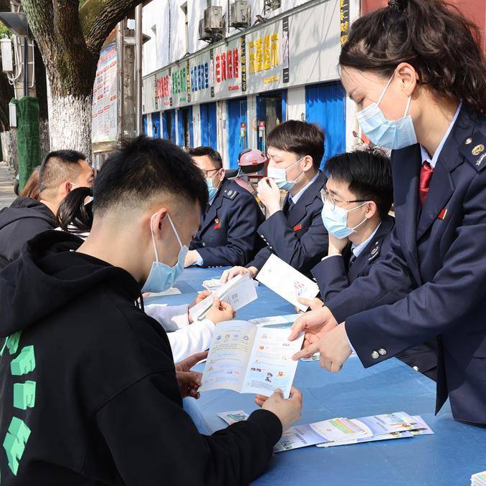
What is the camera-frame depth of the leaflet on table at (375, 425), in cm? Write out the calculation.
Opposite edges: (322, 443), (424, 430)
True size across the line of sight ≈ 29.8 cm
Size in the image = sqrt((424 - 322)^2 + (443 - 430)^2) = 103 px
Focal length ≈ 710 px
Distance from the camera = focal length * true size / size in the image = 710 * 29.8 / 103 = 205.4 cm
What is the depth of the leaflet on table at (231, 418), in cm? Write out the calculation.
Opposite edges: (221, 419), (249, 414)
True size across the line of sight ≈ 8.4 cm
Size in the image = sqrt((249 - 221)^2 + (419 - 414)^2) = 28 px
Distance from the camera = focal length * true size / size in the image = 710 * 8.4 / 28 = 213.0 cm
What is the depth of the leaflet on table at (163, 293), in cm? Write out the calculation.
Opposite edges: (143, 296), (180, 290)
True size across the line of sight ≈ 21.3 cm
Size in the image = sqrt((180 - 143)^2 + (296 - 290)^2) = 37 px
Distance from the camera = focal length * true size / size in the image = 710 * 21.3 / 37 = 408.7 cm
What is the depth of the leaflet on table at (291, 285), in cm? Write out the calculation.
Opposite edges: (263, 265), (313, 300)
True size across the line of sight ≈ 29.9 cm
Size in the image = sqrt((313 - 263)^2 + (300 - 265)^2) = 61 px
Distance from the camera = focal length * true size / size in the image = 710 * 29.9 / 61 = 348.0 cm
